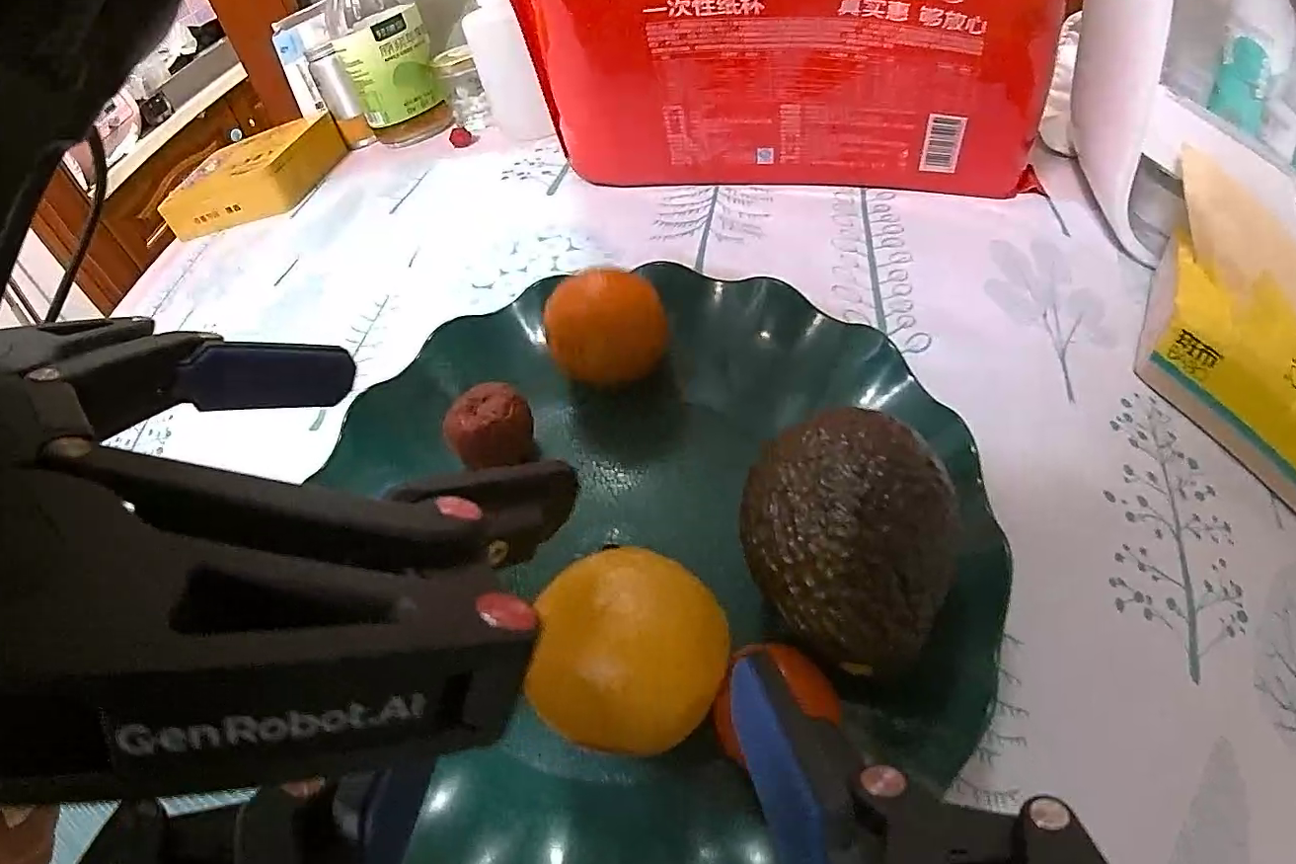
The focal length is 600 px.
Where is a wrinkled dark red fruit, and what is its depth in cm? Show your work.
Pixel: (491, 421)
Edges: (443, 435), (532, 417)
Span in pixels = sqrt((532 - 443)^2 + (435 - 417)^2) = 91 px
True span: about 3.3 cm
Distance from the camera = focal length * true span / span in pixels = 600 * 3.3 / 91 = 21.8 cm
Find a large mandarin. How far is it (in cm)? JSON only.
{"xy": [605, 326], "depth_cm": 20.2}
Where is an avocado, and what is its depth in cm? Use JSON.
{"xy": [850, 541], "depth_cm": 13.1}
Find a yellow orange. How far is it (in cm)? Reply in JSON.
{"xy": [625, 651], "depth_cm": 13.2}
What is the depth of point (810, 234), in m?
0.27
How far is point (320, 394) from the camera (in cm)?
16.5
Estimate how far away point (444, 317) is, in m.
0.29
